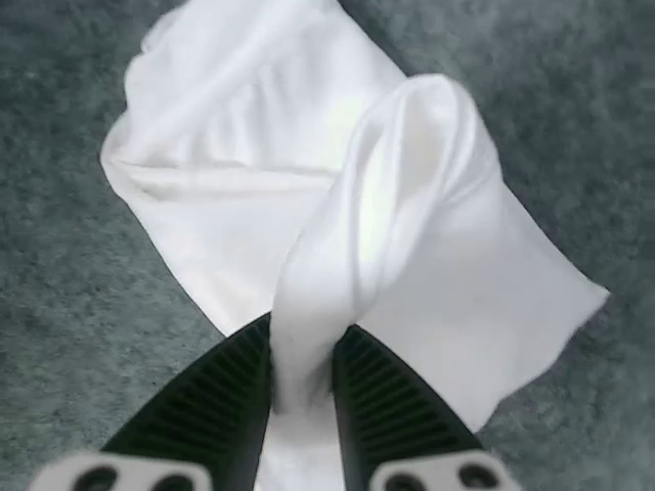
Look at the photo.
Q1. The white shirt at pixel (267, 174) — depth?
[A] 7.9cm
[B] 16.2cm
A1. [B]

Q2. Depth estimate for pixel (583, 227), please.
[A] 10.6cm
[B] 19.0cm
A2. [B]

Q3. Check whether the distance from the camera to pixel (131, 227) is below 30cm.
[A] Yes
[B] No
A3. [A]

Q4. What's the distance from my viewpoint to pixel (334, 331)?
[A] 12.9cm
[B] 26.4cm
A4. [A]

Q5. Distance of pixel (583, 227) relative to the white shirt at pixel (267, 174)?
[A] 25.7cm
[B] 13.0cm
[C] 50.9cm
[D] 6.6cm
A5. [B]

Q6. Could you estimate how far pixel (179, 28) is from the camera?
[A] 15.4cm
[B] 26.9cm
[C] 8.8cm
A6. [A]

